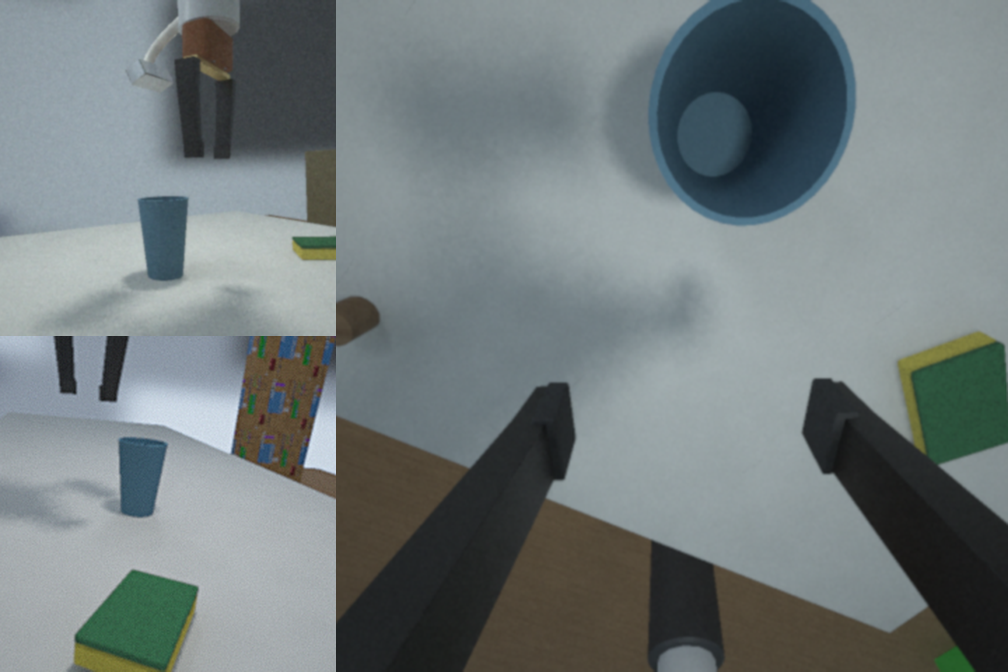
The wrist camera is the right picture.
On which side, left or right, of the fingers is the sponge? right
Estimate the gripper-frame move that brings the fingertips to the cup. right by 1.7 in / up by 3.6 in / forward by 5.7 in
The cylinder - right of the hand or not? (Y/N) N
If we only count the gripper's forward direction, how far is the sponge from the fingertips? about 5.1 in
